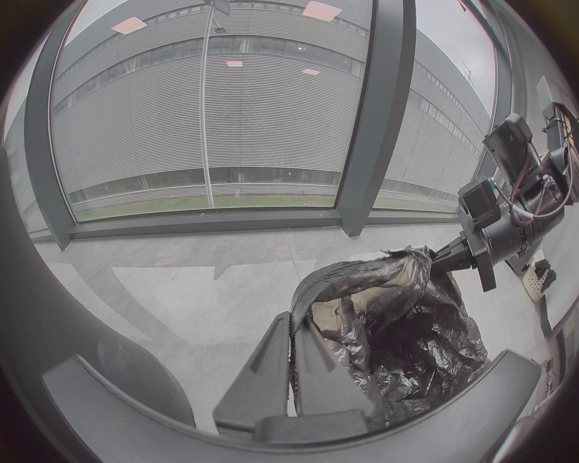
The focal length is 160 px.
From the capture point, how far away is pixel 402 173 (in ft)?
2.219

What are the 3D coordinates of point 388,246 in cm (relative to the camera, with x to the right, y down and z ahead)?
(44.6, 6.4, 63.2)

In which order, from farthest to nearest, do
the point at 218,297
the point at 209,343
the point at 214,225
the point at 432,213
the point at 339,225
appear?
the point at 432,213, the point at 339,225, the point at 214,225, the point at 218,297, the point at 209,343

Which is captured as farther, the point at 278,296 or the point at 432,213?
the point at 432,213

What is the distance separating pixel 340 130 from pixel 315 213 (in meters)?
0.353

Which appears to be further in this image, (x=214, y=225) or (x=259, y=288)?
(x=214, y=225)

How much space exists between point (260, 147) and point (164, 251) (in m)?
0.500

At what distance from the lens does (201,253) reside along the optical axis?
48.1 centimetres

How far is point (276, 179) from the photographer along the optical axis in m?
0.588

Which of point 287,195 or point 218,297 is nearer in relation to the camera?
point 218,297

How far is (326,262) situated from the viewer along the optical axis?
0.527 m

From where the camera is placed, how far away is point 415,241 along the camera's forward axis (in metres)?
0.683

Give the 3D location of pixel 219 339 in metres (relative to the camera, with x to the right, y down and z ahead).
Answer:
(-0.156, 0.239, 0.286)

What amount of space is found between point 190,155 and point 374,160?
0.628 metres

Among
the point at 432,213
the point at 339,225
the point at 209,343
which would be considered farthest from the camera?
the point at 432,213

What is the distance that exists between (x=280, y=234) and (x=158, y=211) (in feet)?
1.753

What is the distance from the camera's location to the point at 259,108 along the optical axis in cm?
41.6

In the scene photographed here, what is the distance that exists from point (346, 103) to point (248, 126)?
0.361 meters

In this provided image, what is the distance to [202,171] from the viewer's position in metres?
0.500

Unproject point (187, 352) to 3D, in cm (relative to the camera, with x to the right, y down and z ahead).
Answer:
(-22.1, 26.0, 24.7)

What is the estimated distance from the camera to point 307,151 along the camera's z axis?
0.541 m

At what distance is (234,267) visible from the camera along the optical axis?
45.8 centimetres

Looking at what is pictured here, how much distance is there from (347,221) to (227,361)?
63.0 cm
